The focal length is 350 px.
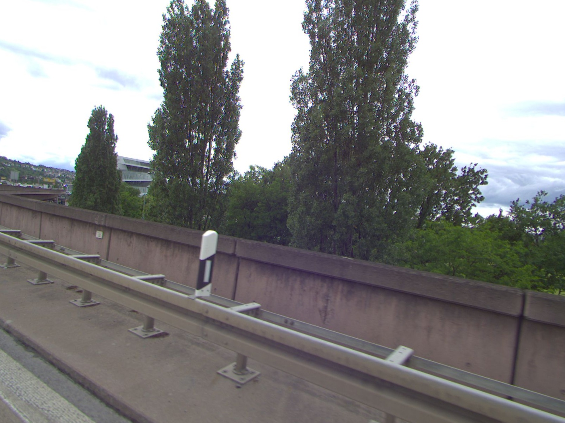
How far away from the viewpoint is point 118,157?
55.6 metres

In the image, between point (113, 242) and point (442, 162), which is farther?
point (442, 162)

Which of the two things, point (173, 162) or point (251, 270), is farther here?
point (173, 162)

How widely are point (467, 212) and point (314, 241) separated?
17105 millimetres

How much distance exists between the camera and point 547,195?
22.9 meters

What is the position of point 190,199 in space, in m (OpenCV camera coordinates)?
(-5.43, -0.68, 20.67)

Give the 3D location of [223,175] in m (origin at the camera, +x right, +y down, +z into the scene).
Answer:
(-3.80, -2.23, 22.57)

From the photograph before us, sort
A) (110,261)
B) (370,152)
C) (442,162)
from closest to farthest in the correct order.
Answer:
(110,261), (370,152), (442,162)

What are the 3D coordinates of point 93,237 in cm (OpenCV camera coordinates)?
(-350, 47, 651)

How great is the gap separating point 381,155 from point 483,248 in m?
8.33

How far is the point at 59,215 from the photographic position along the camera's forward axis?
23.4ft

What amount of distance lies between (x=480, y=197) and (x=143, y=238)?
89.5ft

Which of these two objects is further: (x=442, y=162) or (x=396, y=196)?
(x=442, y=162)

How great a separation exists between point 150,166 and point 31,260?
17.5m

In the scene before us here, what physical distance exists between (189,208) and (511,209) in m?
20.9

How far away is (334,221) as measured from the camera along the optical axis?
13325 mm

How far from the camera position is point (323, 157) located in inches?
530

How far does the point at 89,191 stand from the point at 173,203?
39.5 m

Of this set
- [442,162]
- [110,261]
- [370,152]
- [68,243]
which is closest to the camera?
[110,261]

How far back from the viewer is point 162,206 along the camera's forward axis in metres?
20.5

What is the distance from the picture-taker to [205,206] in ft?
76.5

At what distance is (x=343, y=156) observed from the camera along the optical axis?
14297 millimetres

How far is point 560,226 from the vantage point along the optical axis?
73.1ft
